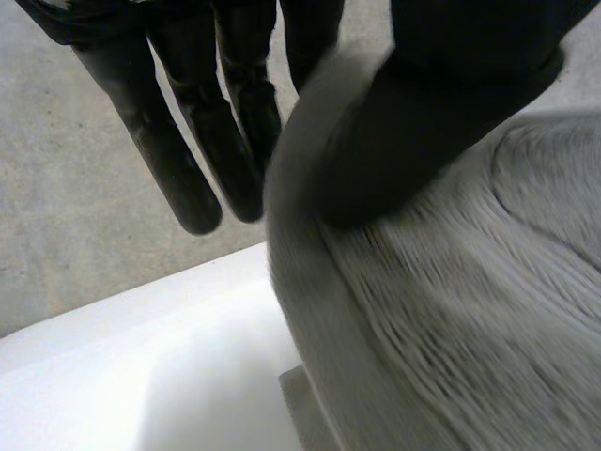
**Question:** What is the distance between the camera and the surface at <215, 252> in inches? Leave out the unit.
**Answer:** 20.7

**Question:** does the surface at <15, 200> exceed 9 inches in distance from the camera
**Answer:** Yes

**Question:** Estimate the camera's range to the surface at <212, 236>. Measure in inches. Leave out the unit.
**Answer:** 20.5

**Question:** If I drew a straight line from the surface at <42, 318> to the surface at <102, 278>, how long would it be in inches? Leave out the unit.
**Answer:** 3.5

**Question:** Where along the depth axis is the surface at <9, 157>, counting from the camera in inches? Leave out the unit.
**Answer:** 17.3

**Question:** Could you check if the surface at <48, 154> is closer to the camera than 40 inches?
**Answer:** Yes

